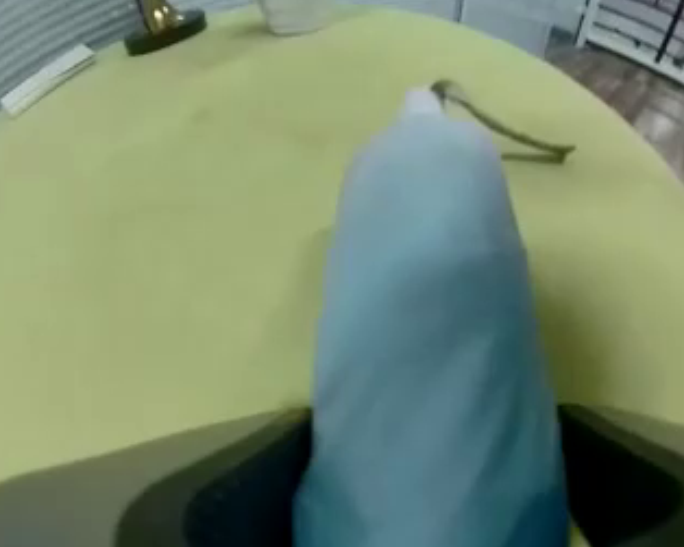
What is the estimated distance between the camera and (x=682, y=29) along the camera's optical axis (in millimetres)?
1487

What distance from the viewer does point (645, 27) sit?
70.57 inches

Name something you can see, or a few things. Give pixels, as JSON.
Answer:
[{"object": "umbrella", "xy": [425, 325]}]

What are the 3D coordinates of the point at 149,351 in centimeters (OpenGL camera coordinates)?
(-8.5, -3.4, -14.1)

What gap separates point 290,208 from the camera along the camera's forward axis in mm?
176

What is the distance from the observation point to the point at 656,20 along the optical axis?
166.3 cm

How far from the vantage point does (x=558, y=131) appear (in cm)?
19.4

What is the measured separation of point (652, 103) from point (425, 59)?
103.62 inches

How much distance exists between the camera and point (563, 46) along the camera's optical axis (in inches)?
84.06

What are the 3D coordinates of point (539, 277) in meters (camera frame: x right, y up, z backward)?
(0.090, -0.003, -0.133)

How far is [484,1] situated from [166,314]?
1.68 m

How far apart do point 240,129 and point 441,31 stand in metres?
0.29

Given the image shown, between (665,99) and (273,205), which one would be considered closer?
(273,205)

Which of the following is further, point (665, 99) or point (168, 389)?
point (665, 99)

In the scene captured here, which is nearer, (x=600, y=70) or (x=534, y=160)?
(x=534, y=160)

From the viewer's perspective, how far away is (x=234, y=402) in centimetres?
12.3

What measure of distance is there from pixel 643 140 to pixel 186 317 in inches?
13.15

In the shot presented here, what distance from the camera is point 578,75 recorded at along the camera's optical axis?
1.77 meters
